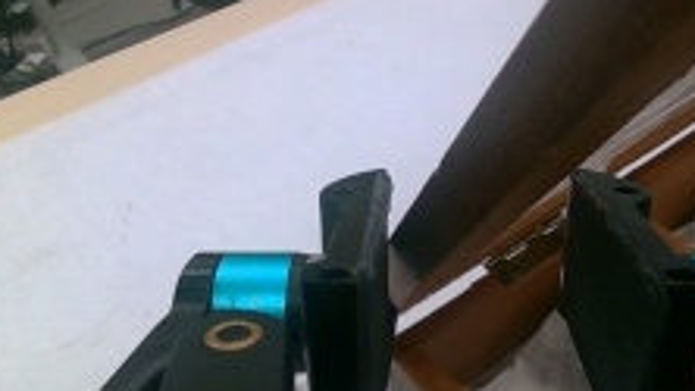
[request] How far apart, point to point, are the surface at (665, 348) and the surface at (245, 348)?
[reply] Just about 4.6 centimetres.
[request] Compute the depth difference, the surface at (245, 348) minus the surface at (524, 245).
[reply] I'd say -8.2 centimetres.
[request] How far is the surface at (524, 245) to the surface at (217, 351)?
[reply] My estimate is 9.9 centimetres.
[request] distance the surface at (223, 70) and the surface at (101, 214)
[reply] Somewhere around 10.6 centimetres.
